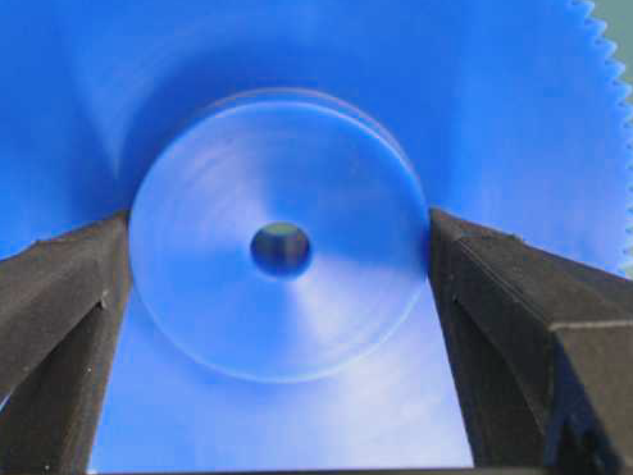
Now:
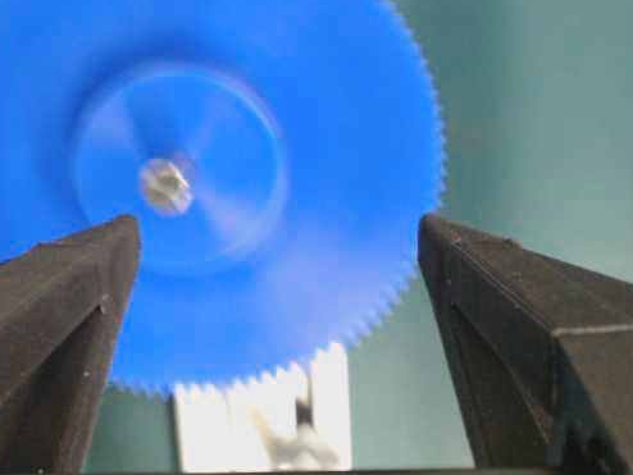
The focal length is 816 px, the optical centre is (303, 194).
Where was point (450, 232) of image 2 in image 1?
on the gripper
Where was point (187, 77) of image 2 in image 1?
out of view
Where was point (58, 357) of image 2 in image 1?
on the gripper
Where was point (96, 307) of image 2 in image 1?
on the gripper
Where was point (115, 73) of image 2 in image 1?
out of view
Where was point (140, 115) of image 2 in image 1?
out of view
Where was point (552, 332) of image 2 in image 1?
on the gripper
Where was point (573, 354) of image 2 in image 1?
on the gripper
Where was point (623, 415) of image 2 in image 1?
on the gripper
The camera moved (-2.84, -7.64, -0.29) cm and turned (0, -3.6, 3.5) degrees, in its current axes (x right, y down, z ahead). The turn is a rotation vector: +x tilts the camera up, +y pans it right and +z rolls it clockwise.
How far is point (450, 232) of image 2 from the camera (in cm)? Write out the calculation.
In image 1: it moves with the camera, so can't triangulate
Estimated depth ≈ 14.3 cm
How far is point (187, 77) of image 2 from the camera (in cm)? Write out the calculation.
In image 1: out of view, so can't triangulate
Estimated depth ≈ 23.5 cm
